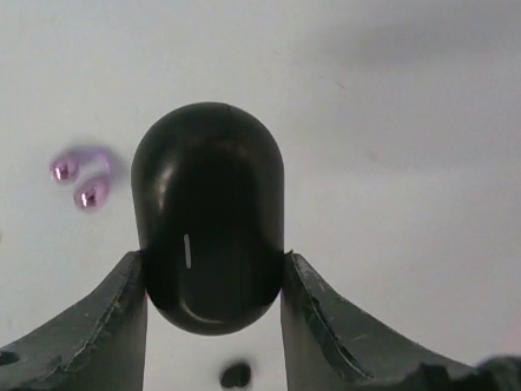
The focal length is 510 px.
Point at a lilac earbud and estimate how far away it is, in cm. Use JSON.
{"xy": [73, 158], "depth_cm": 23.0}
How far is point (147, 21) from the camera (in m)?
0.212
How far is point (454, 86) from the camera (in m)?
0.300
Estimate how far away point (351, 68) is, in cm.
26.5
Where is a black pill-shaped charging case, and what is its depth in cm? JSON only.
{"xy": [209, 164], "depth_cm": 11.7}
